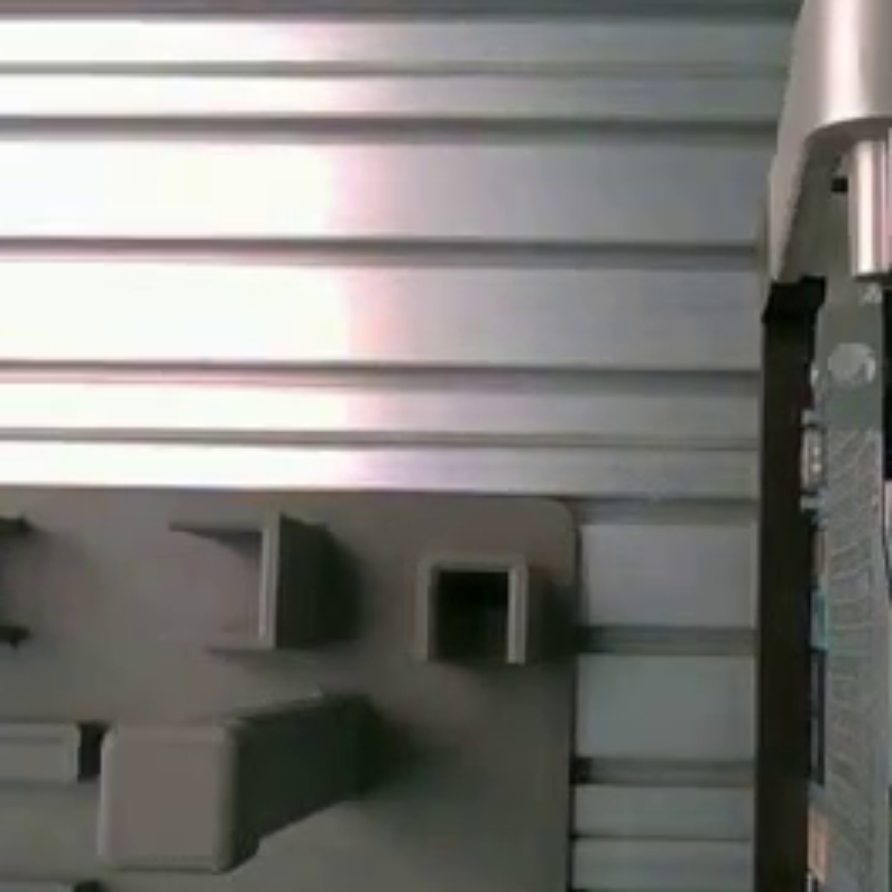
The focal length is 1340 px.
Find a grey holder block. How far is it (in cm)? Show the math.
Pixel: (196, 792)
Edge pixels: (223, 722), (245, 858)
Size in pixels = sqrt((245 - 223)^2 + (858 - 722)^2) = 138 px
Actual size ≈ 2.8 cm
Depth = focal length * actual size / size in pixels = 1340 * 2.8 / 138 = 27.2 cm
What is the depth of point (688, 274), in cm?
41.6
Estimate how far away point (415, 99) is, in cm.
42.3
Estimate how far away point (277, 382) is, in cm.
41.8
